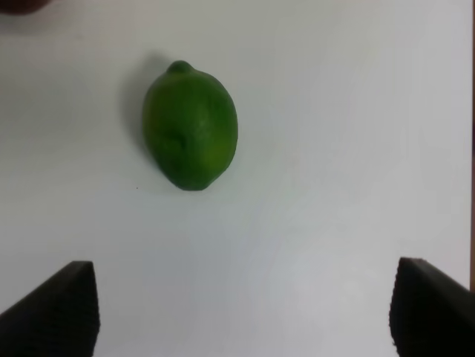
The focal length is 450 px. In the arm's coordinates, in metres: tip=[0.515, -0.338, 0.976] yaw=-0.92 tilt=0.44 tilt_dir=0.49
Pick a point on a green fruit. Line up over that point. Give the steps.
Green fruit: pixel (190, 118)
Spot straight below the gripper: (209, 227)
Error right in the picture ≈ -0.015 m
Error up in the picture ≈ 0.074 m
Picture right, in the arm's axes = (cos(yaw), sin(yaw)) = (cos(-0.92), sin(-0.92)) = (0.606, -0.796)
Picture up, in the arm's axes = (-sin(yaw), cos(yaw)) = (0.796, 0.606)
Move = error right × picture right + error up × picture up = -0.015 × (0.606, -0.796) + 0.074 × (0.796, 0.606) = (0.050, 0.057) m
Goal = tip + move = (0.515, -0.338) + (0.050, 0.057) = (0.565, -0.281) m
Distance to move = √(0.050² + 0.057²) = 0.076 m
Lined up before the move (within 0.02 m)? 0.076 ≥ 0.02, so no
